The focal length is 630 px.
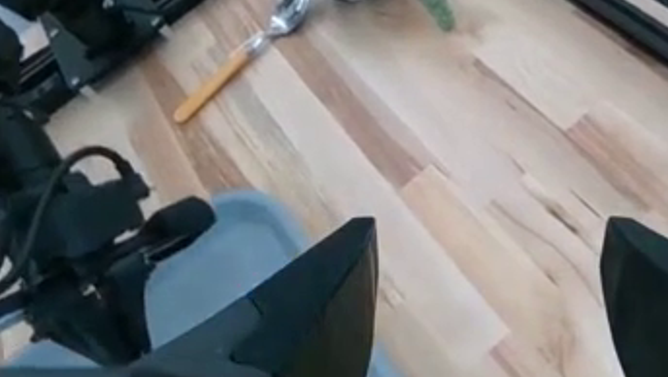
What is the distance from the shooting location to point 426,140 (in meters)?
0.529

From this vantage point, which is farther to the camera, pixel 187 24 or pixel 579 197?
pixel 187 24

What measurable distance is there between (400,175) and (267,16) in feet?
0.913

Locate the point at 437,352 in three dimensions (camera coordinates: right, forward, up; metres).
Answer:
(0.074, 0.442, -0.114)

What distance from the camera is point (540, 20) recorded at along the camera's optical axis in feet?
1.761

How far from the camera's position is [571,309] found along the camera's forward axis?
16.29 inches

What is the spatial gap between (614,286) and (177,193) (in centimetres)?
55.6

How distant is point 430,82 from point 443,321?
8.57 inches

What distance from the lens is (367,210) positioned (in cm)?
52.1

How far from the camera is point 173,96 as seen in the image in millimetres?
691

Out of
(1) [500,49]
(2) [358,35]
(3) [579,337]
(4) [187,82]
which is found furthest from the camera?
(4) [187,82]

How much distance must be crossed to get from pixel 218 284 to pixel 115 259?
116mm

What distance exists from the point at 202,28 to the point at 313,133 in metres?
0.234

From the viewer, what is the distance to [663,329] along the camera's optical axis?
0.078 meters

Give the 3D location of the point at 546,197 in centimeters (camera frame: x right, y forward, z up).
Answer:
(16.1, 45.8, -0.7)

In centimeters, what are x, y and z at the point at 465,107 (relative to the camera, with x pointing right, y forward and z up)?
(11.4, 52.8, 6.9)

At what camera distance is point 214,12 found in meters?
0.736

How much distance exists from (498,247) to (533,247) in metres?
0.026

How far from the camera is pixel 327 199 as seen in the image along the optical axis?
544 millimetres

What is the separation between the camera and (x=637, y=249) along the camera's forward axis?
3.32 inches

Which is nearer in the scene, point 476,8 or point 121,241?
point 121,241

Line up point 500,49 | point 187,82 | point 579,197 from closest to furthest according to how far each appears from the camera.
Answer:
1. point 579,197
2. point 500,49
3. point 187,82

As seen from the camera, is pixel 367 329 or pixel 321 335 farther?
pixel 367 329
